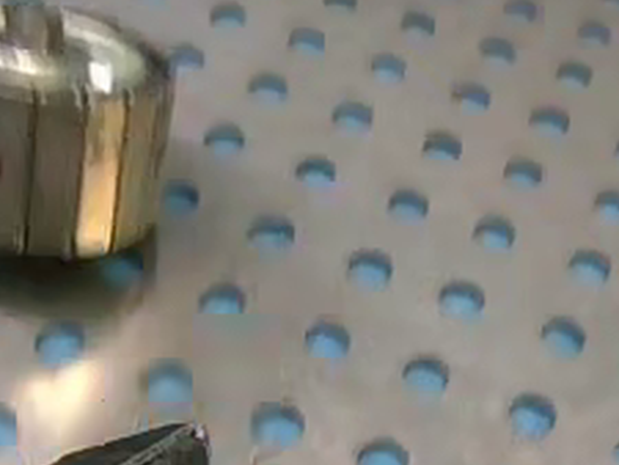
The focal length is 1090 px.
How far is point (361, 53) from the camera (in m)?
0.200
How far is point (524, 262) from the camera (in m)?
0.171
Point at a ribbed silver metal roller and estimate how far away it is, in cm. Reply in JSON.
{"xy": [20, 116], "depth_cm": 12.8}
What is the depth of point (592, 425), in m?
0.152
